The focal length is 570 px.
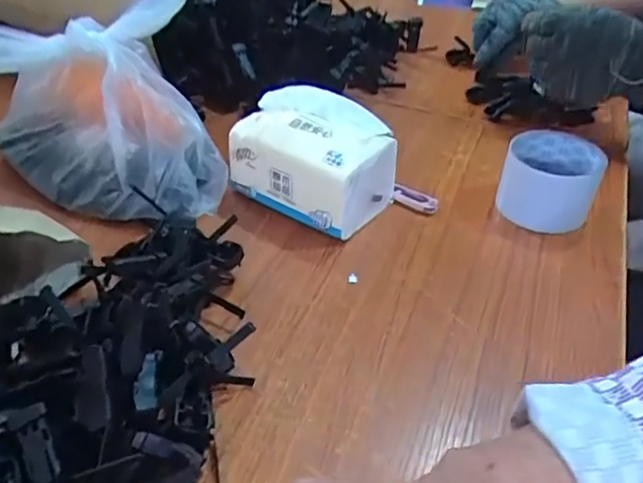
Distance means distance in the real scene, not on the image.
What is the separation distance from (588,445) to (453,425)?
0.122 meters

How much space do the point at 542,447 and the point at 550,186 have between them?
0.948ft

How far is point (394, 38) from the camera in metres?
0.849

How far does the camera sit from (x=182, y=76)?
2.298 ft

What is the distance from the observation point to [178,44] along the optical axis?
0.681 m

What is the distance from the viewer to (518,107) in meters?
0.700

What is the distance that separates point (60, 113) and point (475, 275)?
0.402m

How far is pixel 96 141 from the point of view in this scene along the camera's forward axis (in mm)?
521

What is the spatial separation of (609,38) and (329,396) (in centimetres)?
44.5

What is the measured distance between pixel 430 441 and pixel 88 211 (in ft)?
1.157

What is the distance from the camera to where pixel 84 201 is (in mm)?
514

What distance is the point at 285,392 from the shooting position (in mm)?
381

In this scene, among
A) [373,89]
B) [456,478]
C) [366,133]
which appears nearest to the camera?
[456,478]

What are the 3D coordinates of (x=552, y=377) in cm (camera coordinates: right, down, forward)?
(16.6, 9.7, 41.1)

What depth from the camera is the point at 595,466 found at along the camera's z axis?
25.4 centimetres

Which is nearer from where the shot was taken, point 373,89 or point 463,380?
point 463,380

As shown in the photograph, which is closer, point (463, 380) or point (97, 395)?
point (97, 395)

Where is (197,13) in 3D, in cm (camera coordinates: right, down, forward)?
(-14.2, -26.2, 65.8)

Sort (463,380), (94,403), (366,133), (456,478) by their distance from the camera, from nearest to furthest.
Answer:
(456,478) → (94,403) → (463,380) → (366,133)

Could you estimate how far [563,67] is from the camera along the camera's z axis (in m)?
0.576

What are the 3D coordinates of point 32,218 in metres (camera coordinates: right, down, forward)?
(-0.220, -0.017, 0.436)

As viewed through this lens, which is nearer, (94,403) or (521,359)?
(94,403)

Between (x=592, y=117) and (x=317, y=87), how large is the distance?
35.4 cm
